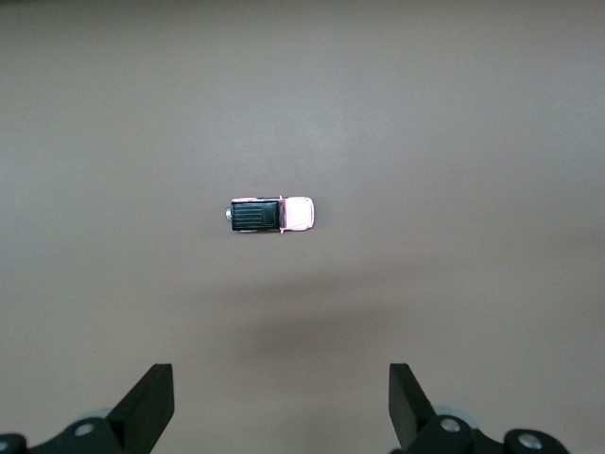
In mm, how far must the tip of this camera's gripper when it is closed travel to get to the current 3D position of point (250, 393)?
505

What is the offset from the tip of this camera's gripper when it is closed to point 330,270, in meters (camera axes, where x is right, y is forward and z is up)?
(0.051, 0.431, -0.002)

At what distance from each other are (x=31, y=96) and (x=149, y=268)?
32.5 cm

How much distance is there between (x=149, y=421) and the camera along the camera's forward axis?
130 mm

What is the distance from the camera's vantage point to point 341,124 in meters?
0.573

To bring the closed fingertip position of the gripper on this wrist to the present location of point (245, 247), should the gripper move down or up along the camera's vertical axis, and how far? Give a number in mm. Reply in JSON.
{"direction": "up", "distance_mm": 36}

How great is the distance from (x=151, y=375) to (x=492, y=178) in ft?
1.915

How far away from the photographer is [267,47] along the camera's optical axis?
0.562 metres

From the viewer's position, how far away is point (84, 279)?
598mm

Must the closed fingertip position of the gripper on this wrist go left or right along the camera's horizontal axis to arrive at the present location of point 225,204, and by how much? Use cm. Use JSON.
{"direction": "left", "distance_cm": 11.8}

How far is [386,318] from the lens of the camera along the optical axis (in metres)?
0.602

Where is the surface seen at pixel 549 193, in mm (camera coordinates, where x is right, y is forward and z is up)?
(391, 582, 60)

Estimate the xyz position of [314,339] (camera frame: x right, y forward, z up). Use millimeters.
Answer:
(15, 606, -178)

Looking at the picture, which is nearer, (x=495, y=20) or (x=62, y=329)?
(x=495, y=20)

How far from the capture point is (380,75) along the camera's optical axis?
56.6cm

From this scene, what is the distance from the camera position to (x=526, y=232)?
0.588 metres

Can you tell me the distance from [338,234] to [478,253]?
9.04 inches

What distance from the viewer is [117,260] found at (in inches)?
23.41

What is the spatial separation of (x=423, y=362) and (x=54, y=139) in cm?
69.9

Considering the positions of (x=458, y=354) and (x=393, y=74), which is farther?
(x=458, y=354)

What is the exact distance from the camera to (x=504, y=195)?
22.94 inches

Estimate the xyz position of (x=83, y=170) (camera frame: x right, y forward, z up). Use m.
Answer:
(-0.355, 0.581, 0.097)

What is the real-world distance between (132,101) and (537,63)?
0.633m

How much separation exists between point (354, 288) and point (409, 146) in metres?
0.244
